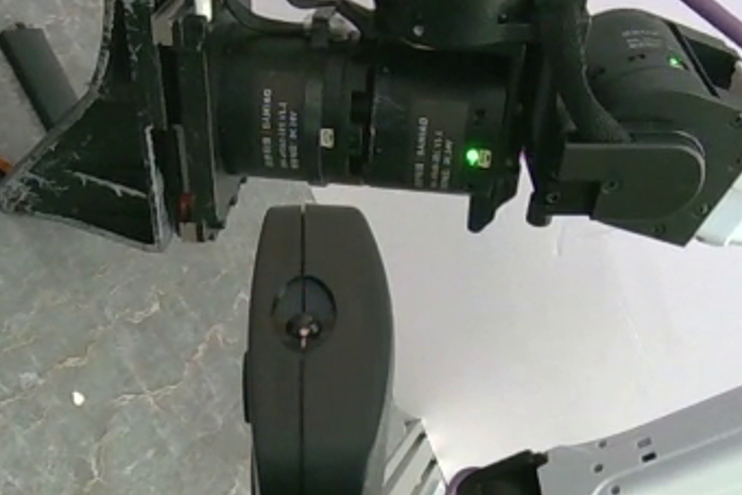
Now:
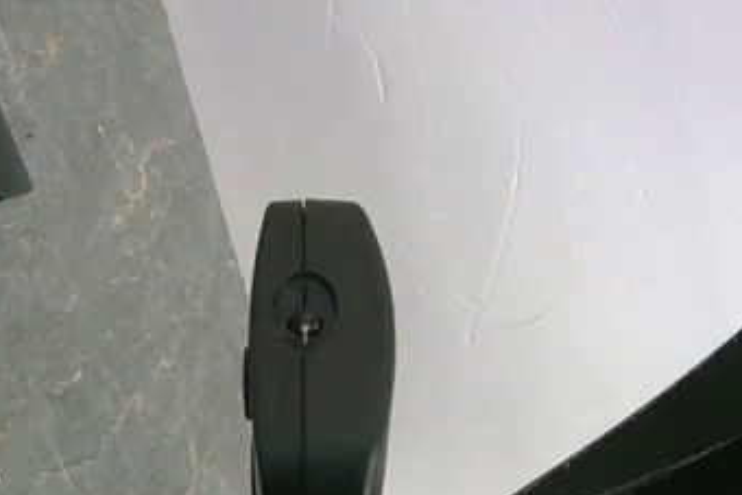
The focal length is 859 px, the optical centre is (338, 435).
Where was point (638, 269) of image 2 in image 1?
hidden
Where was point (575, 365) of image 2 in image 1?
[670, 266]
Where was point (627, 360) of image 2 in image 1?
[726, 255]
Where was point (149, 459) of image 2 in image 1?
[234, 385]
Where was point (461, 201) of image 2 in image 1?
hidden
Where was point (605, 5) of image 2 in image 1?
out of view
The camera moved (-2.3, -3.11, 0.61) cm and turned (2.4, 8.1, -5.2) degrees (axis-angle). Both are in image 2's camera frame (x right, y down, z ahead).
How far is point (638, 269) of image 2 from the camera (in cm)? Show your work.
Same point in image 1: hidden, so can't triangulate
Estimated depth ≈ 77.8 cm
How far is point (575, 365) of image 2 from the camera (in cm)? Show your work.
Same point in image 1: (670, 266)
Lens distortion: small
Without the rotation = (670, 266) rotated by (-2.4, -8.1, 5.2) degrees = (547, 333)
Parallax in y = 333 - 365 = -32 px
Pixels from centre = 333 - 435 = -102 px
Depth = (focal length · move down - pixels from centre · move ahead) / parallax = (859 · (-3.11) - (-102) · 0.61) / (-32) = (-2671.49 - (-62.22)) / (-32) = -2609.27 / (-32) = 81.5 cm
